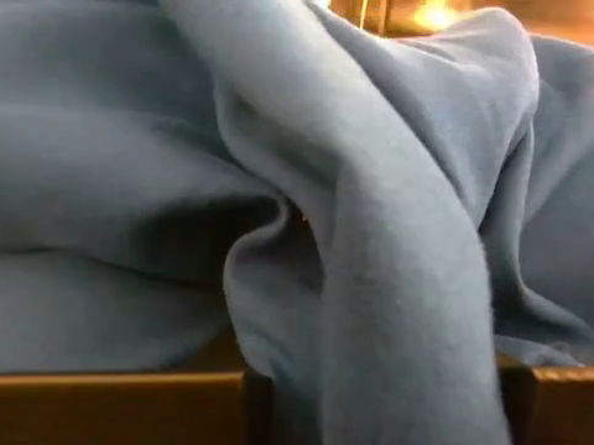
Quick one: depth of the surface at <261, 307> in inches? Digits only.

2.6

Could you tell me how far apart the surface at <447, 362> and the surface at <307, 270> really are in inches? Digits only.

1.1

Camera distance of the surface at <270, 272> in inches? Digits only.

2.8

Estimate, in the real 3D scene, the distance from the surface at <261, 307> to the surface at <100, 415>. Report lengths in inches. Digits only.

1.3

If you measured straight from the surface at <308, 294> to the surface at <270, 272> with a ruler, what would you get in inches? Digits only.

0.3

